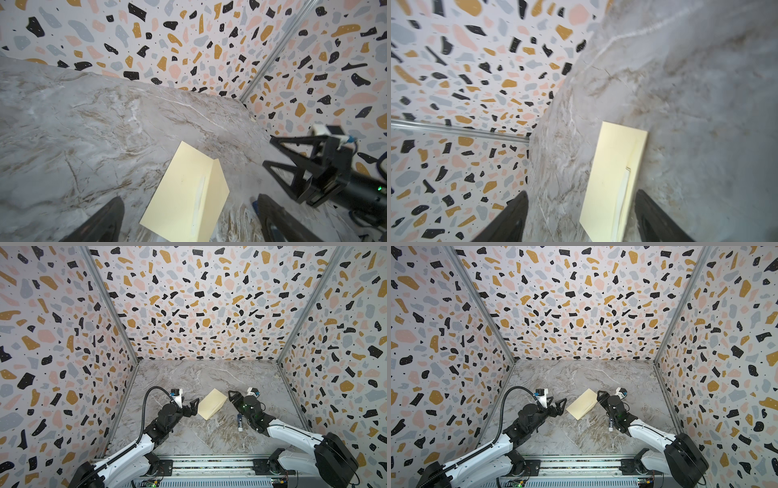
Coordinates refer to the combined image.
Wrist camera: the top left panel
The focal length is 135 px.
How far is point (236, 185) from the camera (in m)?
0.382
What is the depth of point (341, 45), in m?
0.537
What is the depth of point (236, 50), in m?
0.637
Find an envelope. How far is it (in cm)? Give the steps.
Pixel: (184, 194)
Edges: (159, 182), (220, 213)
Apparent size = √((220 − 159)² + (213 − 182)²) = 68 px
Actual size ≈ 15.2 cm
Distance = focal length × actual size ÷ apparent size = 135 × 15.2 ÷ 68 = 30.2 cm
